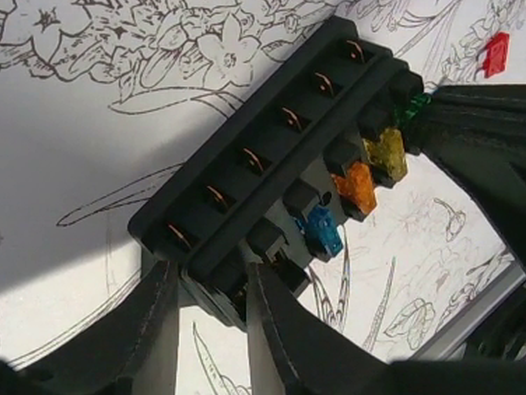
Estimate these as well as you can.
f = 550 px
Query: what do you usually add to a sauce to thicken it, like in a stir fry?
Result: a cornstarch slurry
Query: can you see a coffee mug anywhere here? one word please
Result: no
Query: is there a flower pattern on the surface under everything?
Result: yes, there is
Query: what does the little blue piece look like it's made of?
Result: it looks like see-through plastic.
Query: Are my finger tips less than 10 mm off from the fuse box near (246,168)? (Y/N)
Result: N
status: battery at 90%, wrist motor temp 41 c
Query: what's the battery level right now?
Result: 90%
